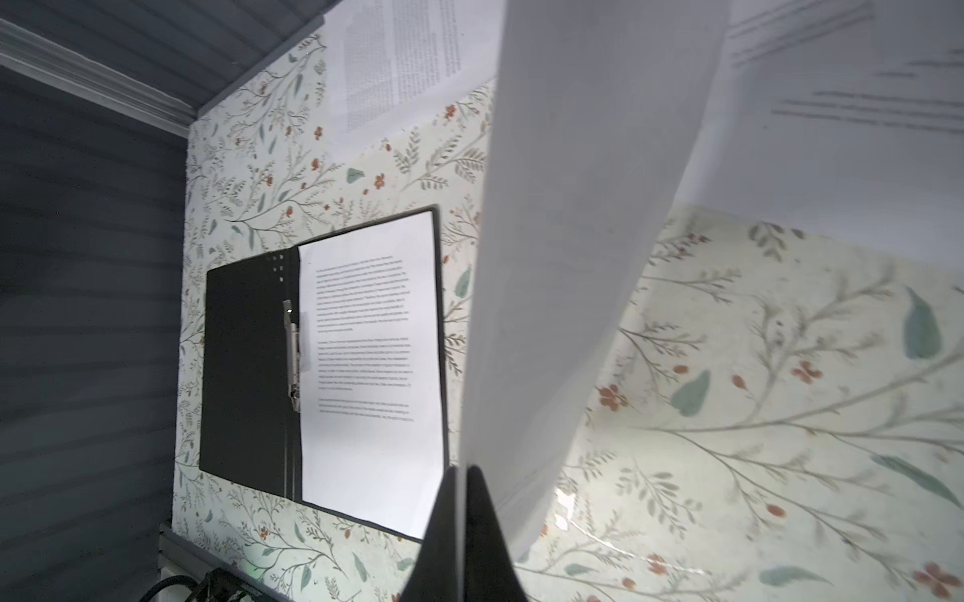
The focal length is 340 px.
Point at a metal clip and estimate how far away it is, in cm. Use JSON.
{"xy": [289, 324], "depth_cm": 43.4}
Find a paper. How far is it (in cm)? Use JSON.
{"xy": [373, 431], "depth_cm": 36.6}
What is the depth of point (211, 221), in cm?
58.8
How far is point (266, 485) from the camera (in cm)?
45.5
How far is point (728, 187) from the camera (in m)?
0.223
